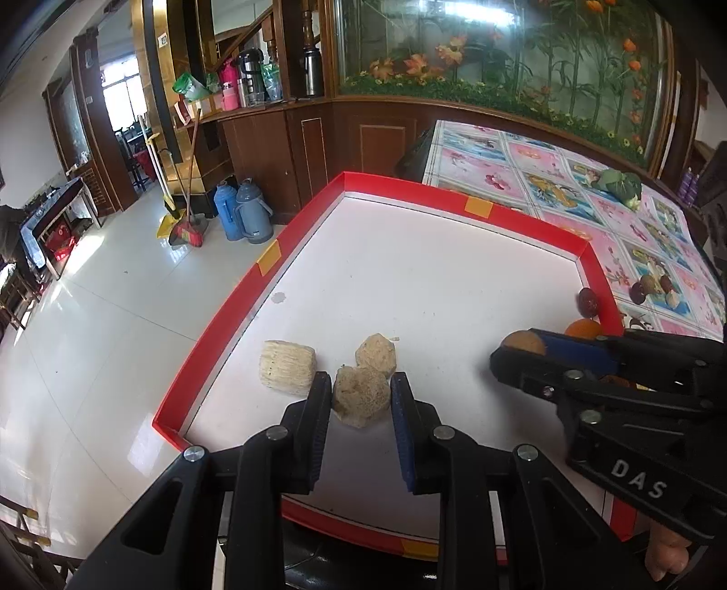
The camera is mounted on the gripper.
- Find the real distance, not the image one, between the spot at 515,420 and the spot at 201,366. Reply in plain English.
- From the spot at 515,420 to the spot at 201,366 it is 171 mm.
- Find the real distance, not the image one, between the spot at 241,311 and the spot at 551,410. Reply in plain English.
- From the spot at 241,311 to the spot at 551,410 it is 193 mm.
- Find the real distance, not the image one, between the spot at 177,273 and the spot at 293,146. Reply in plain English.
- From the spot at 177,273 to the spot at 293,146 it is 980 mm.
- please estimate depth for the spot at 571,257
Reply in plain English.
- The depth of the spot at 571,257 is 220 mm.
